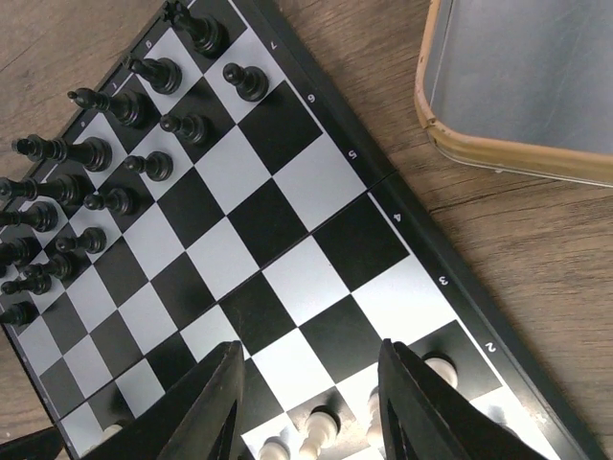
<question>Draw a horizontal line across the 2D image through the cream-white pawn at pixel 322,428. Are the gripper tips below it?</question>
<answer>no</answer>
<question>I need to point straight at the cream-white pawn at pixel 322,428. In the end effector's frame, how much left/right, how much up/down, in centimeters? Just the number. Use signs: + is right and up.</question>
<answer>(0.6, -8.2)</answer>
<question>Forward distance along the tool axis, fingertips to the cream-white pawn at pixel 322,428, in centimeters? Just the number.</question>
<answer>4.3</answer>
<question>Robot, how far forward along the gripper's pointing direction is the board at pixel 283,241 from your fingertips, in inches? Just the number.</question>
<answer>3.4</answer>
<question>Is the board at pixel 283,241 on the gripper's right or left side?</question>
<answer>left</answer>
